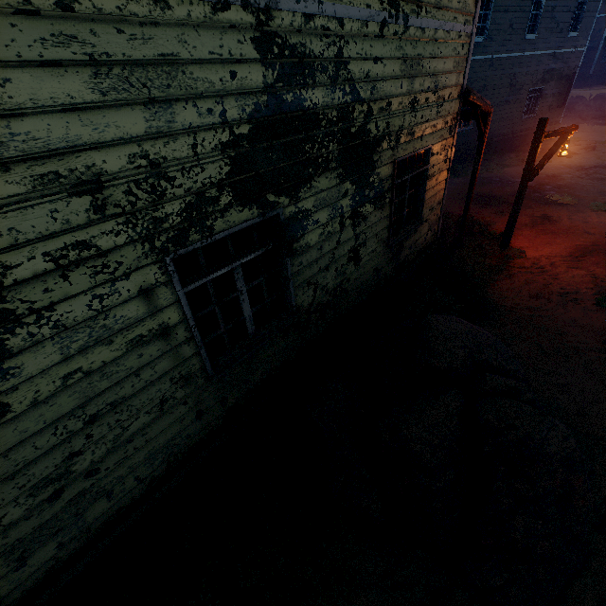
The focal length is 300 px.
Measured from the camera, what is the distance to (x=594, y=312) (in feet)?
21.3

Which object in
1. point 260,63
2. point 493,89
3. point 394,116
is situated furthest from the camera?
point 493,89

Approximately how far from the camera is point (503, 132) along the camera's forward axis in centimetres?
1872

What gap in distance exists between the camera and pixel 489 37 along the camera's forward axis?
15.1 m

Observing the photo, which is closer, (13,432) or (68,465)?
(13,432)

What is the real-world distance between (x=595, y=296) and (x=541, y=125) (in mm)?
4193

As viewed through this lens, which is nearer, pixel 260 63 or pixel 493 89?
pixel 260 63

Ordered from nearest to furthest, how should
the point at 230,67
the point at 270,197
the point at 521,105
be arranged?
the point at 230,67 → the point at 270,197 → the point at 521,105

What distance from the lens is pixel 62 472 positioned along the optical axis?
2.50 metres

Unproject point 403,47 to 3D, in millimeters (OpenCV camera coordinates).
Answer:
(1365, -3454, 4102)

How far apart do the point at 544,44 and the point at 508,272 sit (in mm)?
18309

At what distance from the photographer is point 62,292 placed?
6.87 feet

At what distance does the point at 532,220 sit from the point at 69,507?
13.7m

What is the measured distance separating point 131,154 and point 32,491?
2703 mm

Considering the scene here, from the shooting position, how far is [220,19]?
227 cm

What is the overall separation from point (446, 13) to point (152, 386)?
659 cm

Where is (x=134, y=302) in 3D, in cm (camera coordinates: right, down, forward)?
(-139, 0, 250)

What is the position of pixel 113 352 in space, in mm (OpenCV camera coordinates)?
(-1560, 409, 2490)

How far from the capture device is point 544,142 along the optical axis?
2112 cm

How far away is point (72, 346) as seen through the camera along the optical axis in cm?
225

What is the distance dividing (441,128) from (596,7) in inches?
909

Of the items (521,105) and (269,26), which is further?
(521,105)

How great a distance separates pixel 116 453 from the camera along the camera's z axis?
2.83 metres
